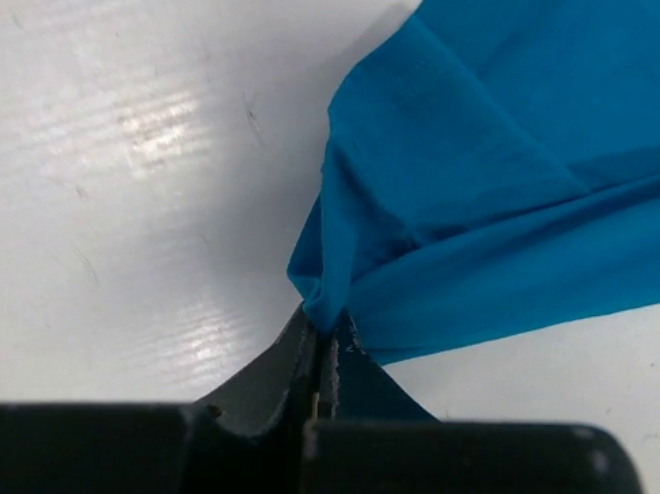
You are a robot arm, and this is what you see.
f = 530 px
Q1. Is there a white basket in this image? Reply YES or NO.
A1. NO

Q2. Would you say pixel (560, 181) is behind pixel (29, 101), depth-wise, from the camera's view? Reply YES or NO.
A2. YES

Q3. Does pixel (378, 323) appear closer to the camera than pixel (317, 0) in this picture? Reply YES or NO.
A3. NO

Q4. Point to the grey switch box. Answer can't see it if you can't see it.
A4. can't see it

